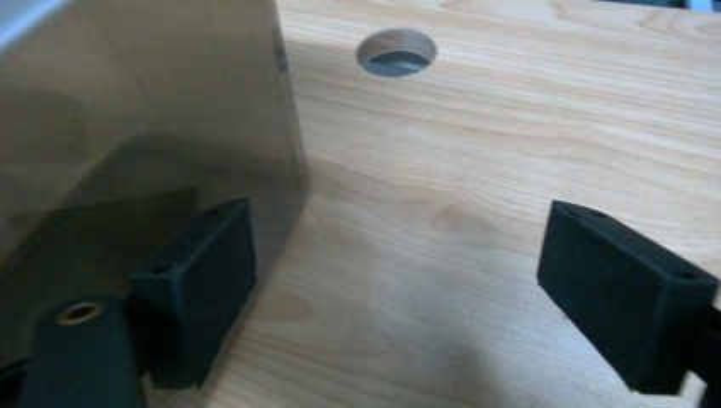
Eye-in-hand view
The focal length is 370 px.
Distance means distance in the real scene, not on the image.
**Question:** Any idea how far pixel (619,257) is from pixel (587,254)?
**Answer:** 0.9 cm.

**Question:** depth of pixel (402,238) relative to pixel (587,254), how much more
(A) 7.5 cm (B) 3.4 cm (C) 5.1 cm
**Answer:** (A)

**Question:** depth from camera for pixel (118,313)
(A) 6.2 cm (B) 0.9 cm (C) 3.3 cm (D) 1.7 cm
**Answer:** (A)

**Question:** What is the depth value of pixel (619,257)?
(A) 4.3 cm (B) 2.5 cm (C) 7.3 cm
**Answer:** (C)

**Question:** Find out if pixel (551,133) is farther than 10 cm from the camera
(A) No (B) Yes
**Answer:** (B)

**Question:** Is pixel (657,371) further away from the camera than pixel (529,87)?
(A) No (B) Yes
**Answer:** (A)

